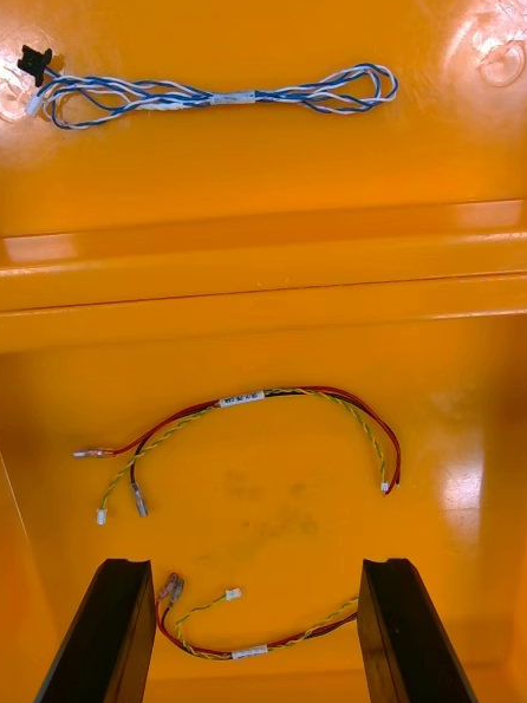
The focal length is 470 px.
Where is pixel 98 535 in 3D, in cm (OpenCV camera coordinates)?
(-9.7, 10.9, 27.4)

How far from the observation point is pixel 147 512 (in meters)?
0.263

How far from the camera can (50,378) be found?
0.782 ft

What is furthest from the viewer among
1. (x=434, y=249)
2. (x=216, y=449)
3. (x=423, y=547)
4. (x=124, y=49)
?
(x=423, y=547)

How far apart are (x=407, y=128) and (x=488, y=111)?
0.036 meters

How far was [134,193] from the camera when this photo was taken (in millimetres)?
209

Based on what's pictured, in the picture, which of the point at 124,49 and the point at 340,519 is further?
the point at 340,519

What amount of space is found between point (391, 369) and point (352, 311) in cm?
8.9

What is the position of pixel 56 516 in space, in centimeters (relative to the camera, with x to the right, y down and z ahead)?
(-12.0, 9.6, 26.9)

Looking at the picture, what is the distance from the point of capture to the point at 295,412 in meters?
0.249

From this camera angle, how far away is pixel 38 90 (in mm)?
193

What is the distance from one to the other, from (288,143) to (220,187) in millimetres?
36

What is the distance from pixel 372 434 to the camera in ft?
0.832

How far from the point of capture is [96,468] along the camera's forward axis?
0.257 m

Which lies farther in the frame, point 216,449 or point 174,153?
point 216,449

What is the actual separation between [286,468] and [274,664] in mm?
159

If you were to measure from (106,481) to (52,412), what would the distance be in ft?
0.162

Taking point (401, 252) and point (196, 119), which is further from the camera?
point (196, 119)

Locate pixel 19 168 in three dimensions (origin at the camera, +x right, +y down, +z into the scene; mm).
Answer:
(-108, -81, 203)

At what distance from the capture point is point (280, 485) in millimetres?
264

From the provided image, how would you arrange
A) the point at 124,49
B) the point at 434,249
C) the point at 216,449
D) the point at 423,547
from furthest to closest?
the point at 423,547 > the point at 216,449 > the point at 124,49 > the point at 434,249

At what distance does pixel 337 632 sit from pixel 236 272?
266 mm

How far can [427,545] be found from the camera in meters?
0.283
